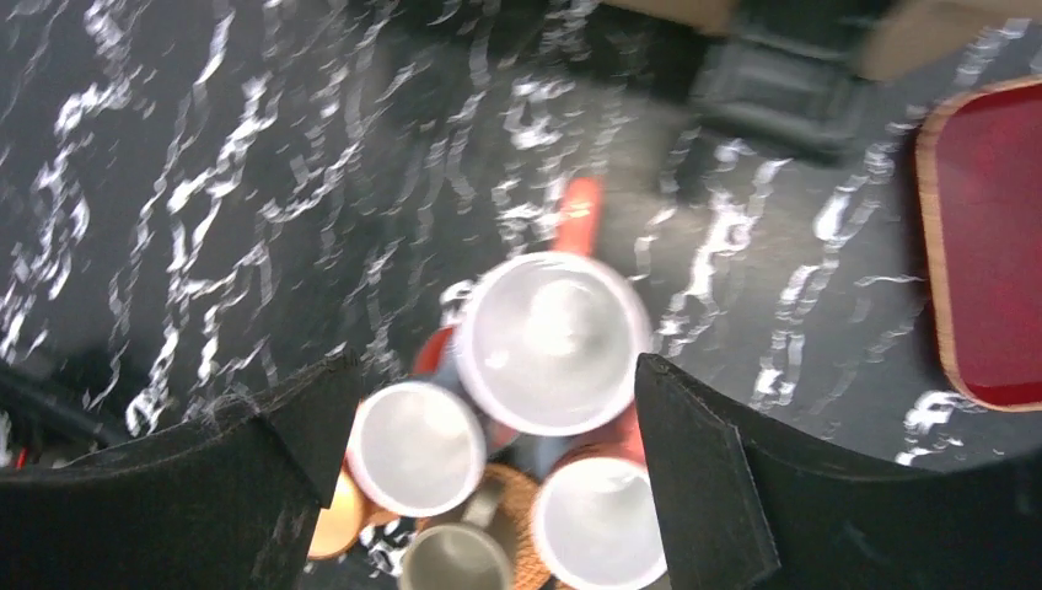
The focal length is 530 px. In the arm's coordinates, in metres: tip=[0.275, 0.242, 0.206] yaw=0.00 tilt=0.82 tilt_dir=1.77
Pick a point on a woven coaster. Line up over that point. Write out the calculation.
Woven coaster: at (522, 488)
Spot straight below the gripper: (543, 325)
Error right in the image ≈ -0.030 m
Error up in the image ≈ -0.120 m
Image right, in the arm's axes = (cos(yaw), sin(yaw)) = (cos(0.00), sin(0.00)) = (1.000, 0.000)
Image up, in the arm's axes = (-sin(yaw), cos(yaw)) = (0.000, 1.000)
Move = error right × image right + error up × image up = -0.030 × (1.000, 0.000) + (-0.120) × (0.000, 1.000) = (-0.030, -0.120) m
Goal = tip + move = (0.275, 0.242) + (-0.030, -0.120) = (0.245, 0.122) m
Distance to move = √((-0.030)² + (-0.120)²) = 0.124 m
Lined up before the move (within 0.02 m)? 0.124 ≥ 0.02, so no
